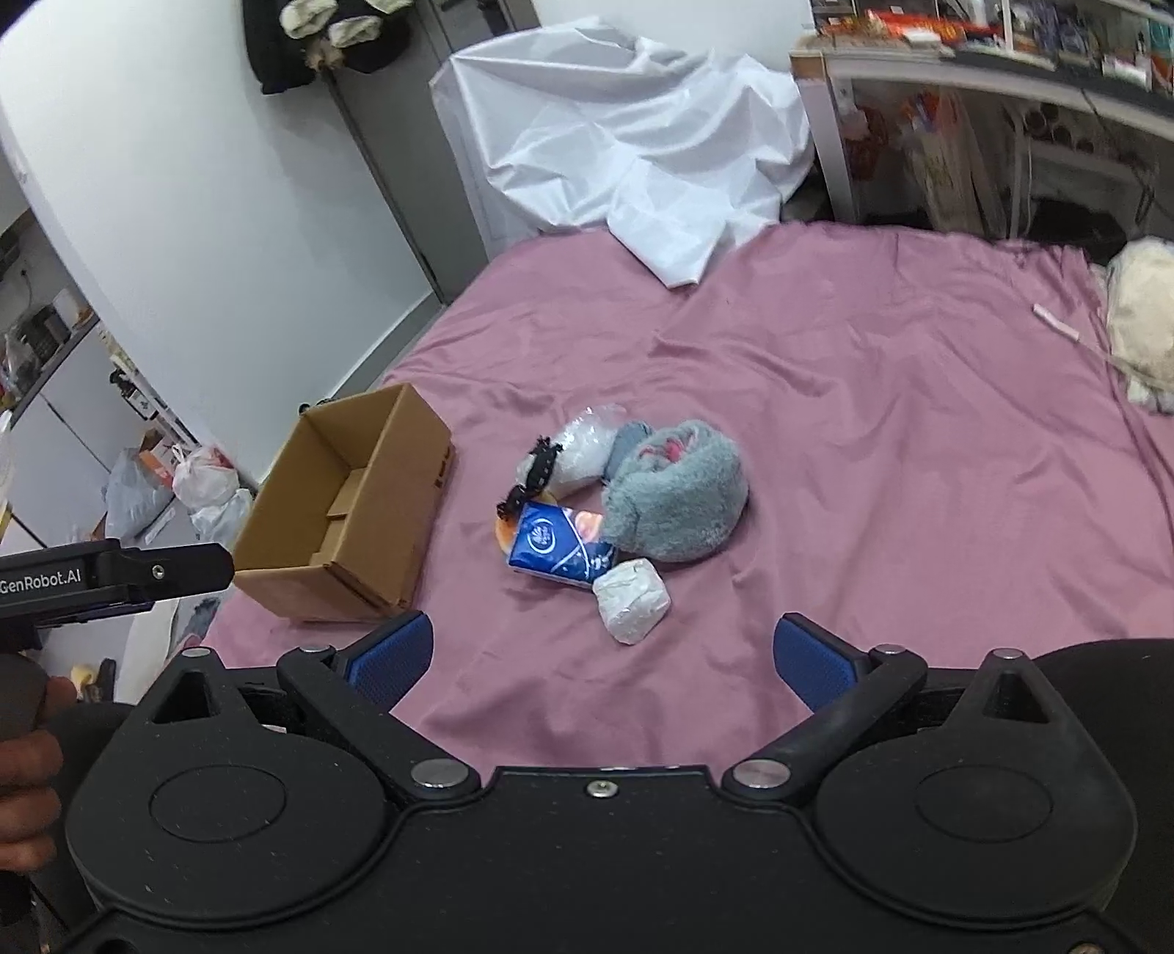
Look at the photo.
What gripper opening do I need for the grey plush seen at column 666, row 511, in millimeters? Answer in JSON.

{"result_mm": 84}

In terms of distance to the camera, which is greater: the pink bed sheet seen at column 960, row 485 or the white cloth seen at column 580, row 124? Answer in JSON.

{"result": "white cloth"}

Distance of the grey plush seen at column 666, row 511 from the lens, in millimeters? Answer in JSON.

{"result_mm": 328}

